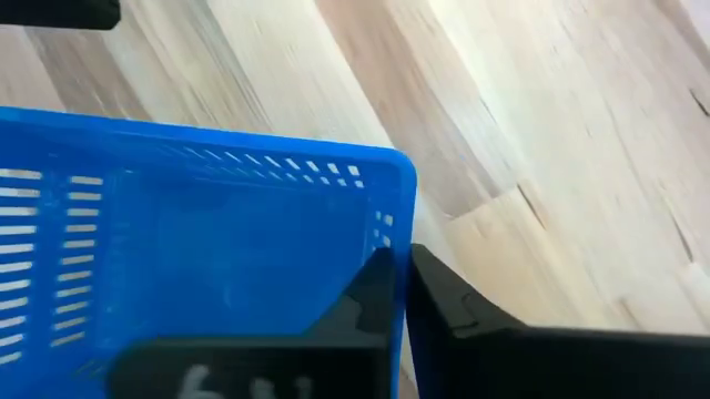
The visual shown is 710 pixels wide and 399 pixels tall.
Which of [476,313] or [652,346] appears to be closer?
[652,346]

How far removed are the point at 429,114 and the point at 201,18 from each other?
119 mm

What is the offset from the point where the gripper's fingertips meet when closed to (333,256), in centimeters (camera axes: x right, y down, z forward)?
(-2.2, 0.7, 5.5)

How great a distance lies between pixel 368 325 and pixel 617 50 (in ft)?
0.537

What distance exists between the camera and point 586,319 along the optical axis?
0.499 ft

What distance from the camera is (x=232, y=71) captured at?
17.0 cm

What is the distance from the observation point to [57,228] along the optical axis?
6.15 inches

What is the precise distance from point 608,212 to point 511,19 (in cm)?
9.3

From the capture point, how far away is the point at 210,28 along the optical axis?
0.563 feet

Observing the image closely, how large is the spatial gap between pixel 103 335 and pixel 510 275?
19.5 cm

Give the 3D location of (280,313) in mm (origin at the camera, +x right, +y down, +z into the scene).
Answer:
(-37, 52, 167)

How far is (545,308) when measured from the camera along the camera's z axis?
0.154 metres

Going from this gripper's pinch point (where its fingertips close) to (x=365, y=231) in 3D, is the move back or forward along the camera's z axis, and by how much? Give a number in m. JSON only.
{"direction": "forward", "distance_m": 0.053}

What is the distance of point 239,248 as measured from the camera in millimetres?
168

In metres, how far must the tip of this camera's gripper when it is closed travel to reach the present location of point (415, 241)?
0.053

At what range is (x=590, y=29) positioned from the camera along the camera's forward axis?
0.152m

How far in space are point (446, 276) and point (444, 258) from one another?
7.8 centimetres

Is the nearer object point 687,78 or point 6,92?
point 687,78

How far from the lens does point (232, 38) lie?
0.559 feet

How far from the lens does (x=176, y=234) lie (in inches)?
6.74

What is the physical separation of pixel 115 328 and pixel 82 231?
1.99 inches

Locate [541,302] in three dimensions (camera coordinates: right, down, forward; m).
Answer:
(0.079, 0.043, 0.154)

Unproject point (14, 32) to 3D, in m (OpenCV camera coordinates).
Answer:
(-0.176, -0.086, 0.183)

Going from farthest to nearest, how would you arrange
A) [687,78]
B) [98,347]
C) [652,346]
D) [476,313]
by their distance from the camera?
1. [98,347]
2. [687,78]
3. [476,313]
4. [652,346]

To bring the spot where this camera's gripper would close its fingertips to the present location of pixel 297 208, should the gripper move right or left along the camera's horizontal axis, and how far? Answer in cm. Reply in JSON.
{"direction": "left", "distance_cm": 3.9}

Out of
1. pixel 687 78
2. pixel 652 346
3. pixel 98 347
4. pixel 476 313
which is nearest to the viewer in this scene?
pixel 652 346

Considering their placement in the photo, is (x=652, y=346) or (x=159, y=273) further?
(x=159, y=273)
